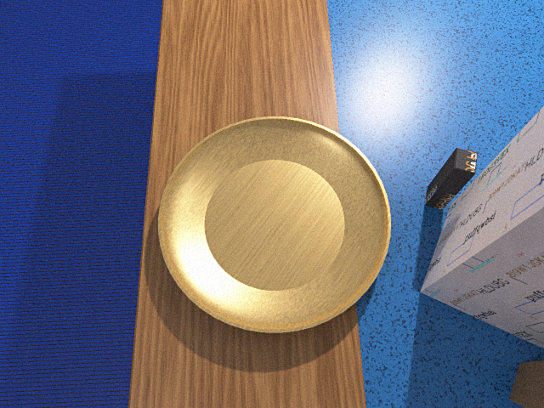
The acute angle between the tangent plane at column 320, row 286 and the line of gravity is 69°.
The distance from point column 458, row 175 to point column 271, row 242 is 146 mm.
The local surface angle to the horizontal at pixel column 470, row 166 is 1°.
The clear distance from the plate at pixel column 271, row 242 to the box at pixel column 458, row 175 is 35 mm.
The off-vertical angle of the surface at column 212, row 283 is 66°.
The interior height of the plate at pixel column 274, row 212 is 18 mm.
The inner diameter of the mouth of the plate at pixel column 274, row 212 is 175 mm.
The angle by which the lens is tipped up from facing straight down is 24°.
